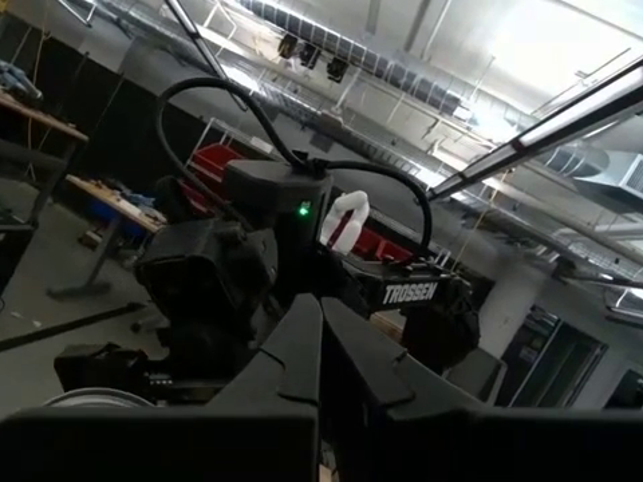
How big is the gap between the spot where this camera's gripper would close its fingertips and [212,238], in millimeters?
137

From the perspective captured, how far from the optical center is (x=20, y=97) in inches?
125.58

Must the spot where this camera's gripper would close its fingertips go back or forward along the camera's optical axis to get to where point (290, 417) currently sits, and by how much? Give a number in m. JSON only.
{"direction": "back", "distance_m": 0.075}

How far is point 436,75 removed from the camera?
3611 mm

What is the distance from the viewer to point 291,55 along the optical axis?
4.34m

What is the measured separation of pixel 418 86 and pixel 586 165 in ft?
4.84

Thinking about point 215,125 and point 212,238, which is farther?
point 215,125

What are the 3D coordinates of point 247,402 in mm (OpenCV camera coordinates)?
(-10, 22, 58)

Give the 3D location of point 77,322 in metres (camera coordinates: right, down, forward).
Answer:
(-1.549, 0.514, 2.605)

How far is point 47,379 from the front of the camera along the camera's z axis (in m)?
1.95

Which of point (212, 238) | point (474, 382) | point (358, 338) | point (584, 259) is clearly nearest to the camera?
point (358, 338)

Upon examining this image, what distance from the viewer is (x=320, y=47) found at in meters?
3.87

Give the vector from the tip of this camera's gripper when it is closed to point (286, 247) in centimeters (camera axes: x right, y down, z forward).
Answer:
(-2.4, -1.6, 17.9)

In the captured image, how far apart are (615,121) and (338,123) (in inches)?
110.65

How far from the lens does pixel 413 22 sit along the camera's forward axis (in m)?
3.32

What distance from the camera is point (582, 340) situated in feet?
16.05

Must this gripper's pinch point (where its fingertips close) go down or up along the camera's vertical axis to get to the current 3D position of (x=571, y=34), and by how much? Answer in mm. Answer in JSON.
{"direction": "up", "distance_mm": 1258}

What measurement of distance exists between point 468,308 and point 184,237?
0.37 m

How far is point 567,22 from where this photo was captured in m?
2.68

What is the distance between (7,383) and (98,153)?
2745 mm

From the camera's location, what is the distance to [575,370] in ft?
15.92

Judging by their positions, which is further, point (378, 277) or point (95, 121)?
point (95, 121)

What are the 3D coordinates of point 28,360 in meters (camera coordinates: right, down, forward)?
(-1.443, 0.592, 1.996)

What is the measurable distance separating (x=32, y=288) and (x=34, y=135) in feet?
4.32

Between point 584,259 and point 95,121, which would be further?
point 584,259

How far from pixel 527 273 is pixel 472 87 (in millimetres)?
2380

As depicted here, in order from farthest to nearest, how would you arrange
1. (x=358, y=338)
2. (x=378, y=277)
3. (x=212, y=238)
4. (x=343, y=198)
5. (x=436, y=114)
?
(x=436, y=114)
(x=343, y=198)
(x=378, y=277)
(x=212, y=238)
(x=358, y=338)
